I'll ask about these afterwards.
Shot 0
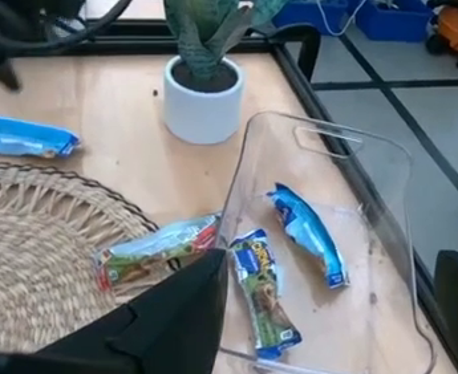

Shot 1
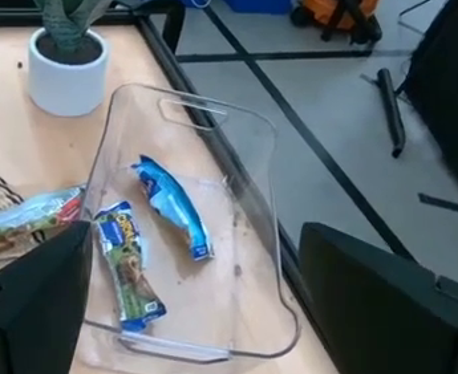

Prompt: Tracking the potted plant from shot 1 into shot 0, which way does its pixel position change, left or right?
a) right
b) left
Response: a

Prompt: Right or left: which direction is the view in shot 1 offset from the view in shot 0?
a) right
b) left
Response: a

